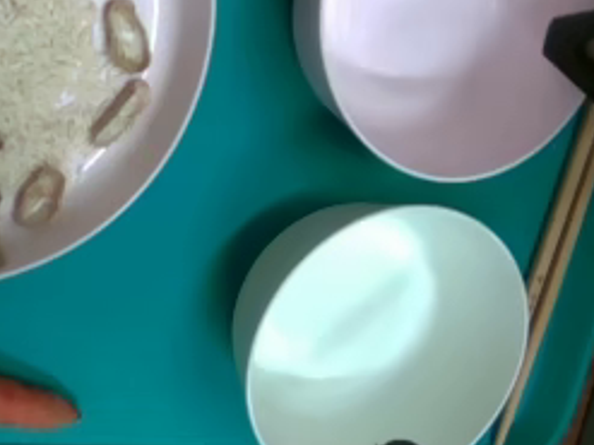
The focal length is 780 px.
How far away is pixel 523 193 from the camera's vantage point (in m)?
0.37

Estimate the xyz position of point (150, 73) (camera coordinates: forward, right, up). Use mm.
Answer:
(271, -52, 53)

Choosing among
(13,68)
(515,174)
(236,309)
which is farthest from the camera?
(515,174)

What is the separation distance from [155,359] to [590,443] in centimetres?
24.5

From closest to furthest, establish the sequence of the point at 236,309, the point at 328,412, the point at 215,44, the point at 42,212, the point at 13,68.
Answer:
1. the point at 13,68
2. the point at 42,212
3. the point at 215,44
4. the point at 236,309
5. the point at 328,412

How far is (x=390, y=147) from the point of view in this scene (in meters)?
0.29

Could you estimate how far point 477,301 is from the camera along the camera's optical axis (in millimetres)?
333

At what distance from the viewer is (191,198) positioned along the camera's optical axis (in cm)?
30.3

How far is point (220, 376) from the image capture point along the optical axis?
0.33 m

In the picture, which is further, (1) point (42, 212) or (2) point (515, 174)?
(2) point (515, 174)

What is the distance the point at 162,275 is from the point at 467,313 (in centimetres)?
12.7

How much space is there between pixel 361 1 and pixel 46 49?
0.396 ft

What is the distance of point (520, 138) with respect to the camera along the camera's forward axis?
0.31 meters

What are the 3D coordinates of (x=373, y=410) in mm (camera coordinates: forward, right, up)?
(347, 31, -80)

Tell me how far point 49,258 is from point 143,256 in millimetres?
46

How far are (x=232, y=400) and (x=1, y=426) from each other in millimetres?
97

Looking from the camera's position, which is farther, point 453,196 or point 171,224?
point 453,196

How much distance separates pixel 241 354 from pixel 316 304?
0.05 metres

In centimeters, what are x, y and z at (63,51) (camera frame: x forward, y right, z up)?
(25.6, -7.9, 5.8)

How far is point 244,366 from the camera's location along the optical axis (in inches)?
11.16

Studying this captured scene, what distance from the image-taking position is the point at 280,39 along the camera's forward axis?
0.30 metres

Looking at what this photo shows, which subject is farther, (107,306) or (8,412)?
(107,306)

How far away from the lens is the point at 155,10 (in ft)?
0.88
